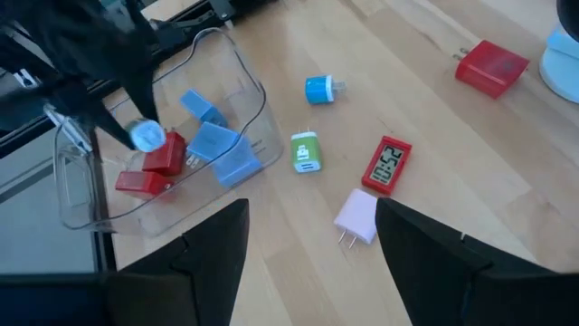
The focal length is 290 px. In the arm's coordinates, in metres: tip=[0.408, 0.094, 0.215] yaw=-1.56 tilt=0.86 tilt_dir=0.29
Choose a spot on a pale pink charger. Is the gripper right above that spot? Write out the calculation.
Pale pink charger: pixel (356, 217)
Where the gripper would land: (364, 272)
Error right in the picture ≈ 0.000 m
Error up in the picture ≈ 0.051 m
Picture right, in the arm's axes = (cos(yaw), sin(yaw)) = (cos(-1.56), sin(-1.56)) = (0.011, -1.000)
Picture up, in the arm's axes = (-sin(yaw), cos(yaw)) = (1.000, 0.011)
Move = error right · picture right + error up · picture up = 0.000 · (0.011, -1.000) + 0.051 · (1.000, 0.011) = (0.051, 0.001) m
Goal = tip + move = (0.408, 0.094) + (0.051, 0.001) = (0.459, 0.095) m
Distance to move = √(0.051² + 0.001²) = 0.051 m
Lined up (within 0.02 m)? 0.051 ≥ 0.02, so no
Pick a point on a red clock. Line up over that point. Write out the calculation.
Red clock: pixel (387, 165)
Where the gripper would land: (364, 272)
Error right in the picture ≈ 0.038 m
Error up in the picture ≈ 0.113 m
Picture right, in the arm's axes = (cos(yaw), sin(yaw)) = (cos(-1.56), sin(-1.56)) = (0.011, -1.000)
Picture up, in the arm's axes = (-sin(yaw), cos(yaw)) = (1.000, 0.011)
Move = error right · picture right + error up · picture up = 0.038 · (0.011, -1.000) + 0.113 · (1.000, 0.011) = (0.113, -0.037) m
Goal = tip + move = (0.408, 0.094) + (0.113, -0.037) = (0.521, 0.057) m
Distance to move = √(0.113² + (-0.037)²) = 0.119 m
Already lined up (within 0.02 m)? 0.119 ≥ 0.02, so no
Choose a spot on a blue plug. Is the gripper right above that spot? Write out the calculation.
Blue plug: pixel (318, 89)
Where the gripper would land: (364, 272)
Error right in the picture ≈ -0.032 m
Error up in the picture ≈ 0.223 m
Picture right, in the arm's axes = (cos(yaw), sin(yaw)) = (cos(-1.56), sin(-1.56)) = (0.011, -1.000)
Picture up, in the arm's axes = (-sin(yaw), cos(yaw)) = (1.000, 0.011)
Move = error right · picture right + error up · picture up = -0.032 · (0.011, -1.000) + 0.223 · (1.000, 0.011) = (0.223, 0.034) m
Goal = tip + move = (0.408, 0.094) + (0.223, 0.034) = (0.631, 0.128) m
Distance to move = √(0.223² + 0.034²) = 0.226 m
Lined up (within 0.02 m)? 0.226 ≥ 0.02, so no
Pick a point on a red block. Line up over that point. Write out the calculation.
Red block: pixel (492, 67)
Where the gripper would land: (364, 272)
Error right in the picture ≈ 0.167 m
Error up in the picture ≈ 0.211 m
Picture right, in the arm's axes = (cos(yaw), sin(yaw)) = (cos(-1.56), sin(-1.56)) = (0.011, -1.000)
Picture up, in the arm's axes = (-sin(yaw), cos(yaw)) = (1.000, 0.011)
Move = error right · picture right + error up · picture up = 0.167 · (0.011, -1.000) + 0.211 · (1.000, 0.011) = (0.213, -0.165) m
Goal = tip + move = (0.408, 0.094) + (0.213, -0.165) = (0.621, -0.071) m
Distance to move = √(0.213² + (-0.165)²) = 0.269 m
Already lined up (within 0.02 m)? 0.269 ≥ 0.02, so no
